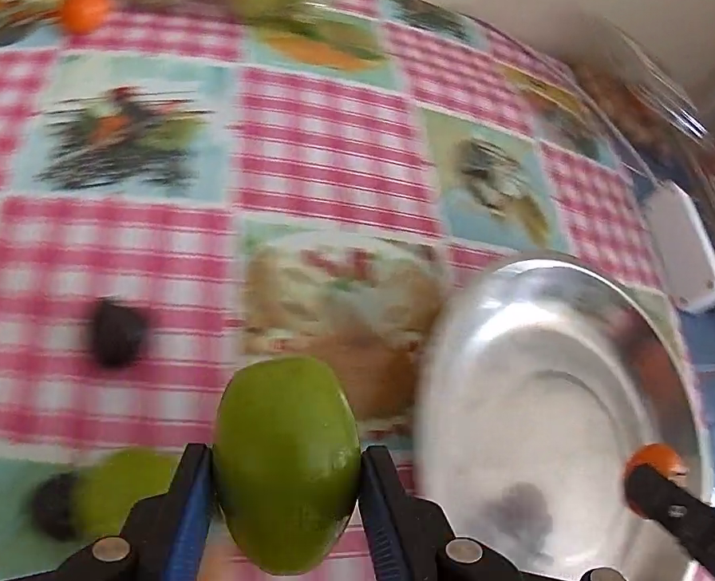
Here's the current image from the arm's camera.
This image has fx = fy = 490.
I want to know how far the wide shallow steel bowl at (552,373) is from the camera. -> About 0.277 meters
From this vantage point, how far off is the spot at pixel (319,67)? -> About 0.326 meters
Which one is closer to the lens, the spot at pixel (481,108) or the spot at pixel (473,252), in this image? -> The spot at pixel (473,252)
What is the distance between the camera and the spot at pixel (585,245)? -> About 0.352 meters
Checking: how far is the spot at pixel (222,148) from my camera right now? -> About 0.260 meters
